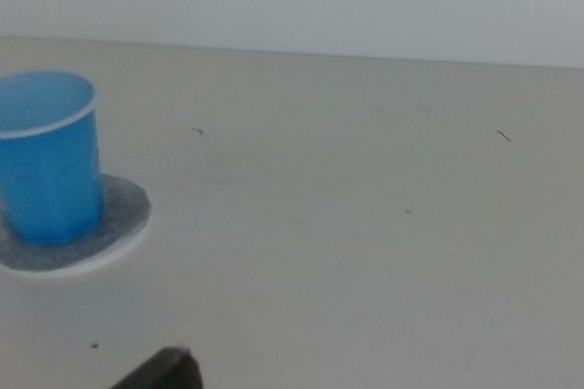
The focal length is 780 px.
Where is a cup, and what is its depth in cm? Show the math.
Pixel: (21, 115)
Opposite edges: (19, 73), (33, 244)
Apparent span = √((33 − 19)² + (244 − 73)²) = 172 px
Physical span ≈ 9.2 cm
Distance = focal length × physical span ÷ apparent span = 780 × 9.2 ÷ 172 = 41.7 cm
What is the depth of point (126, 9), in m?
0.64
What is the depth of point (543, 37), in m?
0.62
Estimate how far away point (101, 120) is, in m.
0.55
